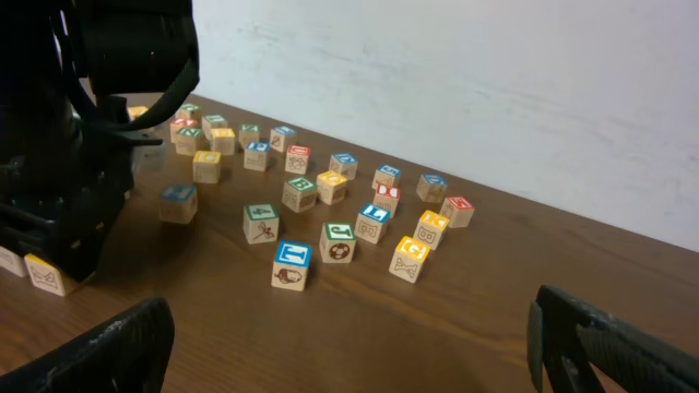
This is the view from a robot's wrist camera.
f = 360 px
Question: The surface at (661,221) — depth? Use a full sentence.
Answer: In this image, the depth of the surface at (661,221) is roughly 0.547 m.

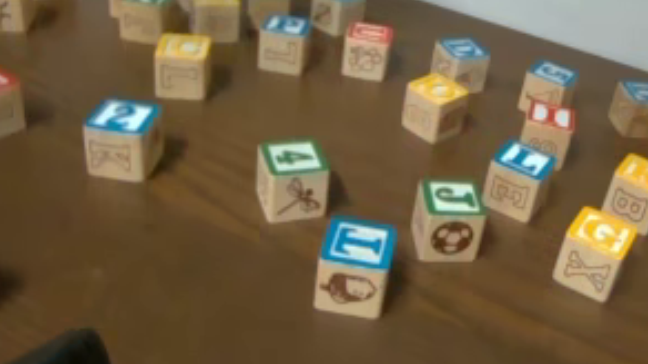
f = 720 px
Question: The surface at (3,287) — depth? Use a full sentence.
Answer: In this image, the depth of the surface at (3,287) is roughly 0.337 m.

